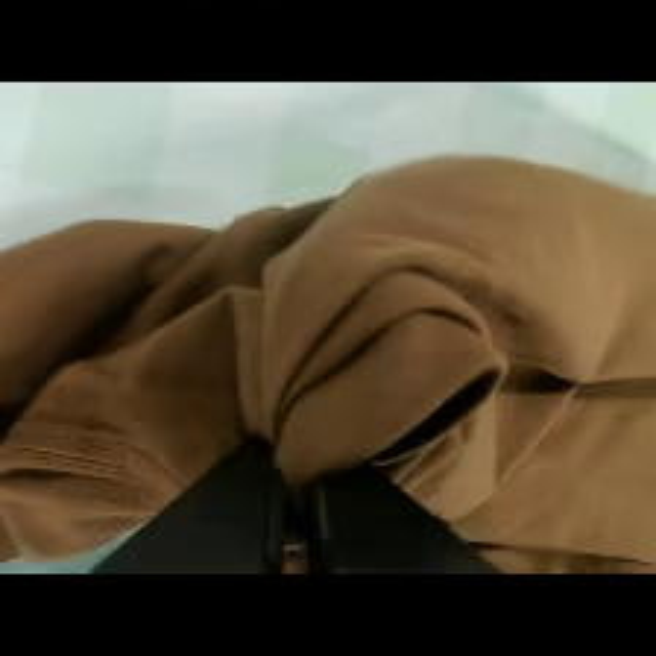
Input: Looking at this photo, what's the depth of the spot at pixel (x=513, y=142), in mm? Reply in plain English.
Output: The distance from the camera to the spot at pixel (x=513, y=142) is 311 mm.
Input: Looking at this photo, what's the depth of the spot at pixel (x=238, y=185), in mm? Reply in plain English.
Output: The distance from the camera to the spot at pixel (x=238, y=185) is 250 mm.
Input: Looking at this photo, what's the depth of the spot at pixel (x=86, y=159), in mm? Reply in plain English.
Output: The distance from the camera to the spot at pixel (x=86, y=159) is 222 mm.
